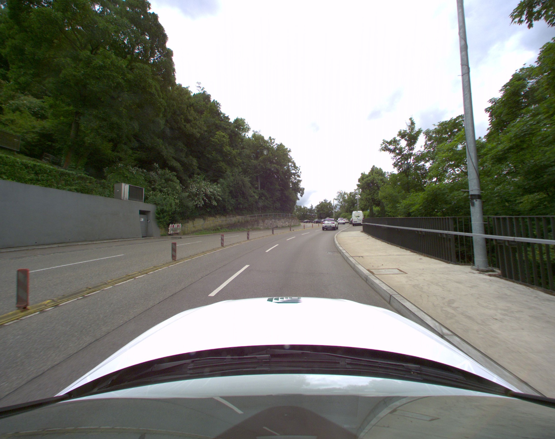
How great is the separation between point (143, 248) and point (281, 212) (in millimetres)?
35820

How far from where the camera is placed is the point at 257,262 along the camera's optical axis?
7.53 meters

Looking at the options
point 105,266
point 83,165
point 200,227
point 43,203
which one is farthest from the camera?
point 200,227

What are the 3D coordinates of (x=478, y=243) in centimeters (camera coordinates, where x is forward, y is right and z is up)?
(516, 489, -62)

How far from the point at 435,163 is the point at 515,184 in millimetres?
3101

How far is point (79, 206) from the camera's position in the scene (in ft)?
42.0

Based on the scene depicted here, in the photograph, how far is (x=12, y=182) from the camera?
10.0 m

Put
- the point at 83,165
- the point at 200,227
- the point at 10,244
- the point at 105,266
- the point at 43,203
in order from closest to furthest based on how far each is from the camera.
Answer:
the point at 105,266
the point at 10,244
the point at 43,203
the point at 83,165
the point at 200,227

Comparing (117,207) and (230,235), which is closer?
(117,207)

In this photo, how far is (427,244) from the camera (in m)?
7.14

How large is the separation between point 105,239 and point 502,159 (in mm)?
20489

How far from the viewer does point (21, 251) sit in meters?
9.30

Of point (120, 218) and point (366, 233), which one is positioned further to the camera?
point (366, 233)

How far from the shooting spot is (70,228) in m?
12.1

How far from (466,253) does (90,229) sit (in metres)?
20.2

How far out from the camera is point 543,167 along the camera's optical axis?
6.88 meters

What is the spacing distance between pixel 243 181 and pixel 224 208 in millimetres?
5517

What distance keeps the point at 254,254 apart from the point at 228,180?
70.5 ft

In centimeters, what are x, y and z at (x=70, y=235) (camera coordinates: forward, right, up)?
(1203, -1224, -95)

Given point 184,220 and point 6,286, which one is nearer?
point 6,286

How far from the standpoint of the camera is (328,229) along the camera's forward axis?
31.0 metres

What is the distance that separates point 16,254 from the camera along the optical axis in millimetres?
8520

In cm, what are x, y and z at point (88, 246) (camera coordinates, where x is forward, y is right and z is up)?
(1152, -1069, -153)
